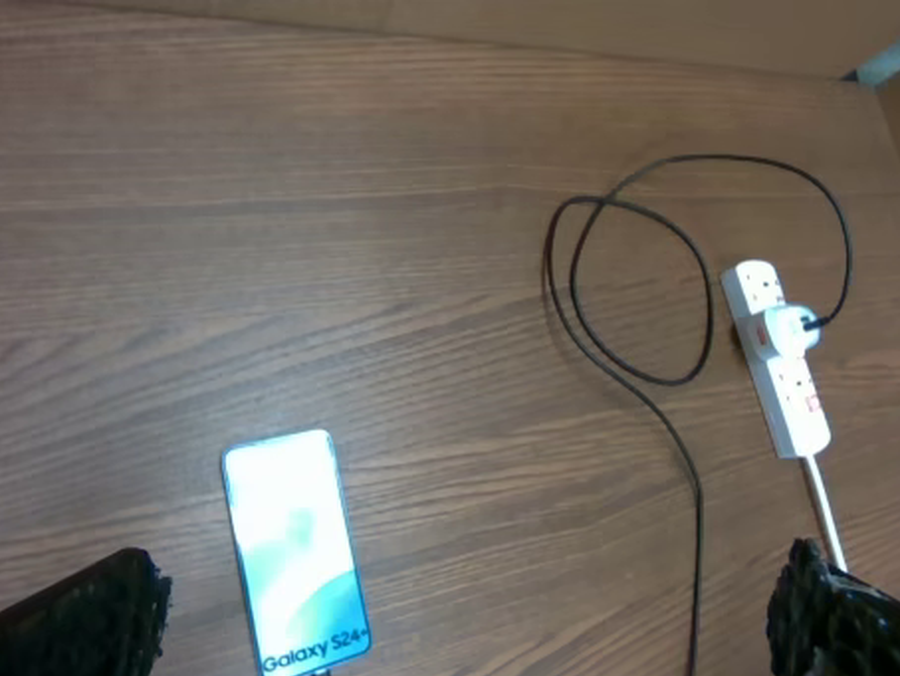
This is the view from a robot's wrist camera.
How far must the fingertips go to be at the phone? Answer in inches. Tell me briefly.
About 15.0 inches.
